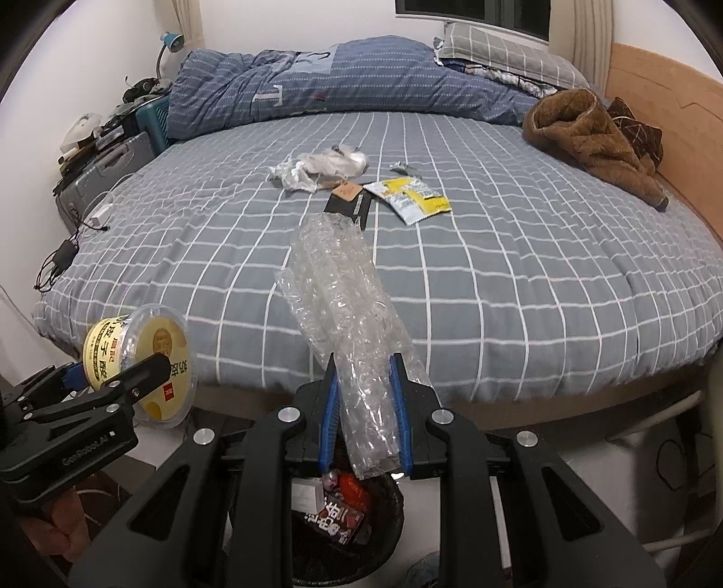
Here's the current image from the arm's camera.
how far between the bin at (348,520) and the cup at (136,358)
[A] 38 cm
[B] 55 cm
[B]
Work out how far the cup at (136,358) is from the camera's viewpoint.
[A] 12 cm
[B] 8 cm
[A]
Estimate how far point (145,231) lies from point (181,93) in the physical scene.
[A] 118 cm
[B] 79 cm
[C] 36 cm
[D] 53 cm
[B]
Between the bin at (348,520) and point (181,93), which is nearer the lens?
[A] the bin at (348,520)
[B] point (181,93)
[A]
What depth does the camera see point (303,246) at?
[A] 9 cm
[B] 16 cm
[B]
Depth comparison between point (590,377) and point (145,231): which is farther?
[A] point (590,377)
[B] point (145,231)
[B]
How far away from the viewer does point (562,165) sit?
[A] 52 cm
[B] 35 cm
[A]
